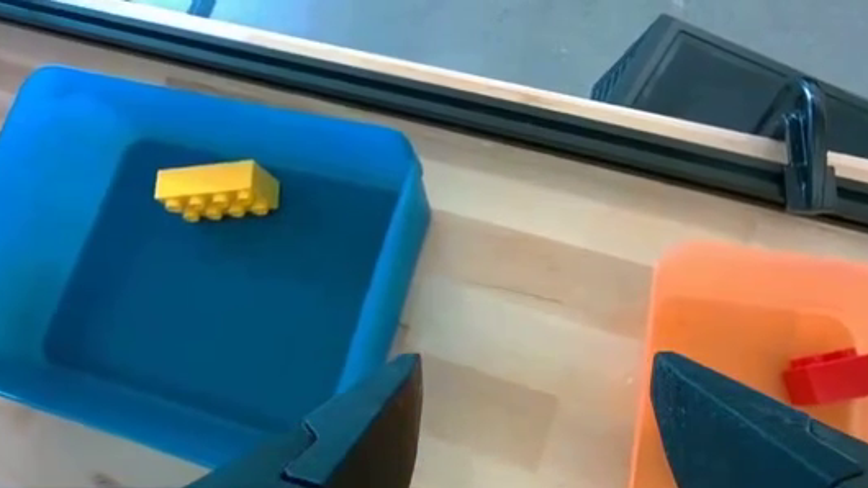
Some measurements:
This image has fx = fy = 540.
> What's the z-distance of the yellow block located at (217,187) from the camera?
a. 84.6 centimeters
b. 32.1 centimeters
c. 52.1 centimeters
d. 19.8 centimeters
b
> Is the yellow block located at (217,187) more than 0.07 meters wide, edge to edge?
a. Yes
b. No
b
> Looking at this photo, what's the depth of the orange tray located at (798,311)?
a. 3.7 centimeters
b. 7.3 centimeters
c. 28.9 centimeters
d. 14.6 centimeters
c
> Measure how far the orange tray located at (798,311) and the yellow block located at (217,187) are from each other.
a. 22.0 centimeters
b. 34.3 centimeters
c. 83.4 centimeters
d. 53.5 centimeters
b
